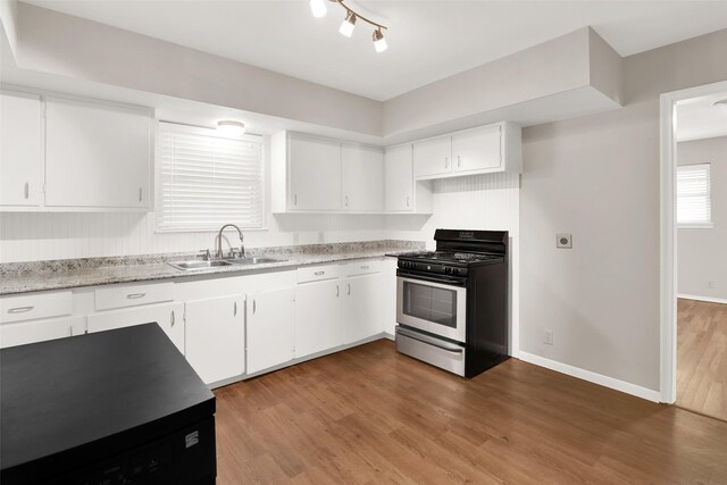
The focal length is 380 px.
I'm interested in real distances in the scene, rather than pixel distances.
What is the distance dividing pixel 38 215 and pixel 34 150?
1.69 feet

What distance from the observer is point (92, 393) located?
0.85 m

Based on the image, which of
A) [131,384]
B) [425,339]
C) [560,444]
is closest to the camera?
[131,384]

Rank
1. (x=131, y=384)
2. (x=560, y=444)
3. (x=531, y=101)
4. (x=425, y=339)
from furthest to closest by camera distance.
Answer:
1. (x=425, y=339)
2. (x=531, y=101)
3. (x=560, y=444)
4. (x=131, y=384)

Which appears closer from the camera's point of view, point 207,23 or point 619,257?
point 207,23

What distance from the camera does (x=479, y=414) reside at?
254 centimetres

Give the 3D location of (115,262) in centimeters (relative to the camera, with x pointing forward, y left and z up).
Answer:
(292, 191, -16)

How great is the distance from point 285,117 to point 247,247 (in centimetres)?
129

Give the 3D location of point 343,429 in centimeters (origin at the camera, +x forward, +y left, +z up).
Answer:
(236, 12, -117)

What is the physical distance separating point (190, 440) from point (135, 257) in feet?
8.78

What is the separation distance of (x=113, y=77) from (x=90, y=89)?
189 mm

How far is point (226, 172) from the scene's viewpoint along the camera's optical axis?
11.7 ft

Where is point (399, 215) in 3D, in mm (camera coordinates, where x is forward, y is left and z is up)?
(4586, -433, 330)

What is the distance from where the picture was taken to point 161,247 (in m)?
3.18

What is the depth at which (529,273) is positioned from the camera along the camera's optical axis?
3.42m

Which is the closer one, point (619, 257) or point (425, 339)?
point (619, 257)

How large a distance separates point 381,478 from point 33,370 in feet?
5.22

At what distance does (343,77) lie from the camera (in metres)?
3.26

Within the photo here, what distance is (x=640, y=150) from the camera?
2.76m

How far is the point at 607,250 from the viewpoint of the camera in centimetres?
295

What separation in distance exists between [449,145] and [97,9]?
279 cm

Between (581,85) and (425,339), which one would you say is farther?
(425,339)

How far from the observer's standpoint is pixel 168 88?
2574mm
